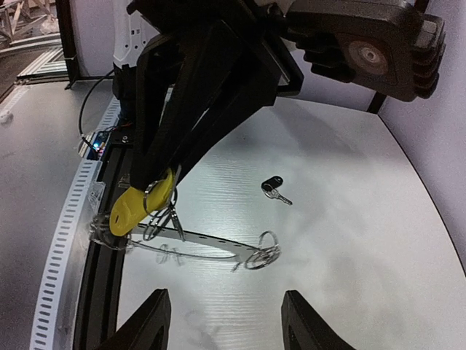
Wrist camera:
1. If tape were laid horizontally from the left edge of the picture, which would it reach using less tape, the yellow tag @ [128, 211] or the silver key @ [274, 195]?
The yellow tag
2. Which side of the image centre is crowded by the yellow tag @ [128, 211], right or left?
Left
